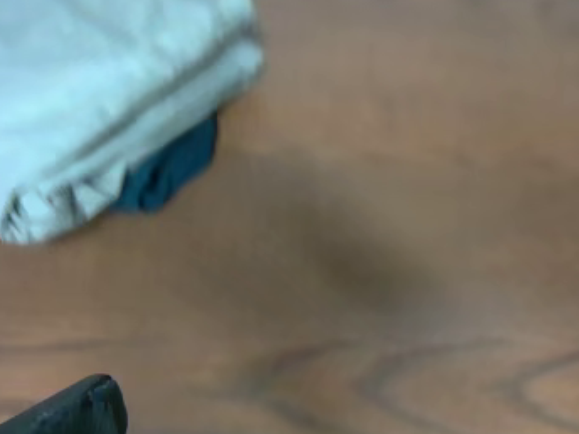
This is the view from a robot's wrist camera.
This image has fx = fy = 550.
Which is further into the scene, pixel (445, 189) or pixel (500, 41)? -> Pixel (500, 41)
So which is further, pixel (103, 280) or pixel (423, 84)? -> Pixel (423, 84)
Work out how far pixel (118, 301) is from the camera's viewpoint. -> 45.6 centimeters
